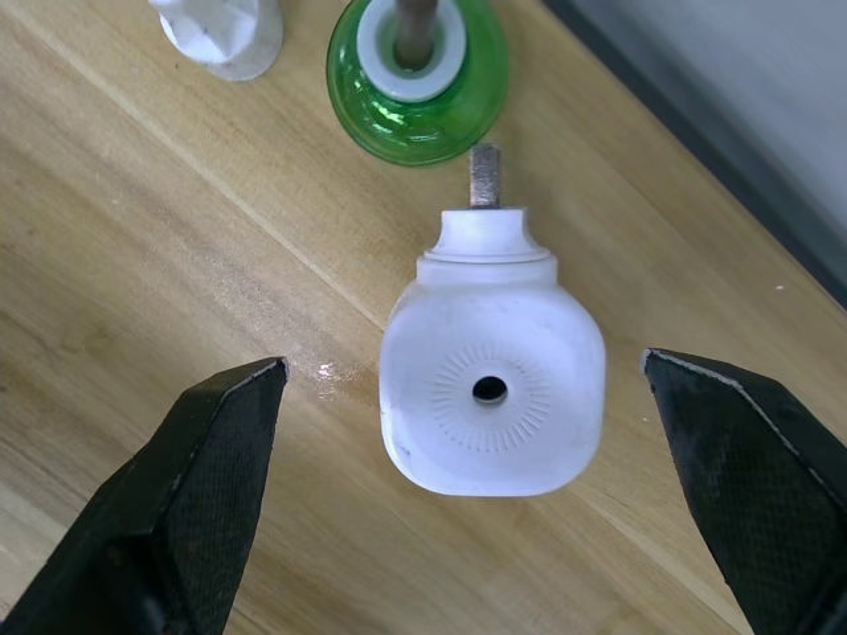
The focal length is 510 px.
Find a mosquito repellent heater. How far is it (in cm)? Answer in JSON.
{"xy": [492, 392], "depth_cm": 11.1}
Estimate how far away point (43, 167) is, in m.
0.143
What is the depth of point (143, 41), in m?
0.137
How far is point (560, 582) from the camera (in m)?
0.169
